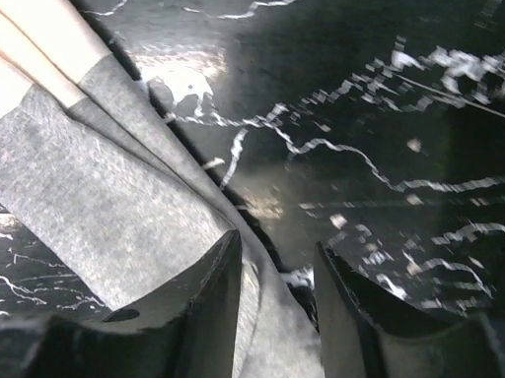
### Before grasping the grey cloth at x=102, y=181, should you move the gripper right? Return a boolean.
false

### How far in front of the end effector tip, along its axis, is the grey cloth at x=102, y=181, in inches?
The grey cloth at x=102, y=181 is 1.2 inches ahead.

